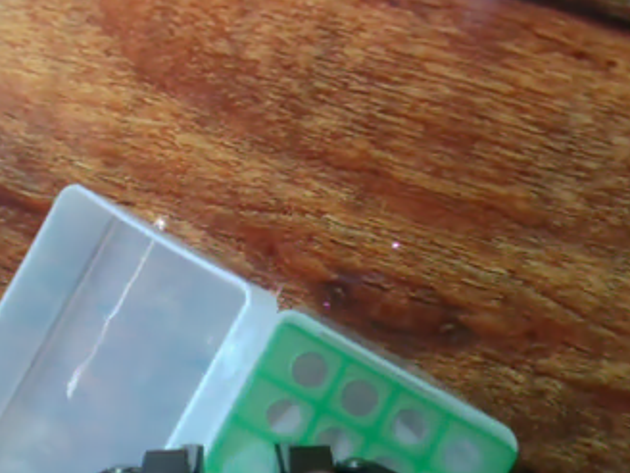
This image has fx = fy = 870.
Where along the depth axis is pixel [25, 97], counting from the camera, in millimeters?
404 millimeters
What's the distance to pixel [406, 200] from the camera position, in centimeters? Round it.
40 centimeters
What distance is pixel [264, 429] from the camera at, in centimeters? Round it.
27 centimeters
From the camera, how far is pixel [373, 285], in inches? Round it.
16 inches
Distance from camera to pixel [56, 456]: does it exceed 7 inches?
yes
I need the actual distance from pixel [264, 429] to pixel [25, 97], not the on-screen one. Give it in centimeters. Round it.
22 centimeters
